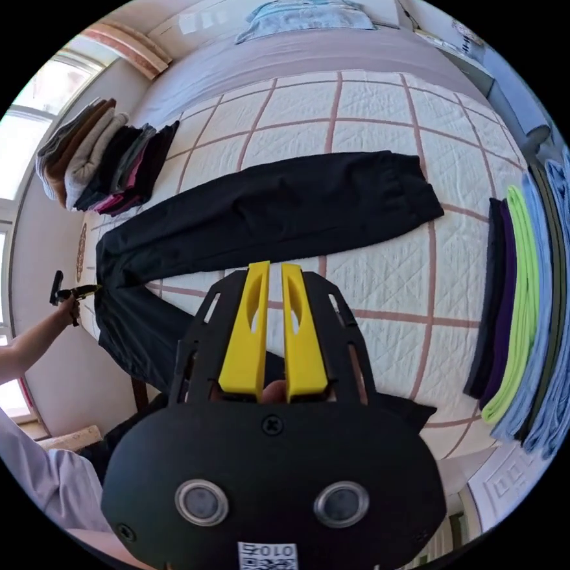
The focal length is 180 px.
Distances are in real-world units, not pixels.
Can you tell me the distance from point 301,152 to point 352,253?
24.3 cm

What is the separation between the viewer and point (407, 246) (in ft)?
0.89

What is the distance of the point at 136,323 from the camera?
387 millimetres

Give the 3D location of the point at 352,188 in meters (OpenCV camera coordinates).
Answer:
(0.121, -0.172, 0.286)

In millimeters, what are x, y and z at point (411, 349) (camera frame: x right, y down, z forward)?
(220, 110, 260)

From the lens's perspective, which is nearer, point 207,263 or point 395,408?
point 395,408

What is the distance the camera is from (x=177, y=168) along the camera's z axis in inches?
17.09

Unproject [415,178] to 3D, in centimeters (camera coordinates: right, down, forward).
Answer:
(24.4, -19.9, 25.3)

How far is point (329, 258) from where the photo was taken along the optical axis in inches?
12.11

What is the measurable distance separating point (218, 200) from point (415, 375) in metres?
0.52

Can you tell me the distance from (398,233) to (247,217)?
10.91 inches

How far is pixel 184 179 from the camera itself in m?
0.42

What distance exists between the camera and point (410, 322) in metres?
0.26

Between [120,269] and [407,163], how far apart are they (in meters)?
0.80

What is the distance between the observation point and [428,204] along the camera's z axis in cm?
24.4

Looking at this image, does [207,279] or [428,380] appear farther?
[207,279]

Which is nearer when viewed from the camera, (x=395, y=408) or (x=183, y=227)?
(x=395, y=408)

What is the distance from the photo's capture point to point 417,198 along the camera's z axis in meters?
0.25

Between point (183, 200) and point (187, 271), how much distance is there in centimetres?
18.7

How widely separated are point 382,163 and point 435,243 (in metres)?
0.17

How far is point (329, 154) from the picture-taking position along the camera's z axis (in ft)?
1.01
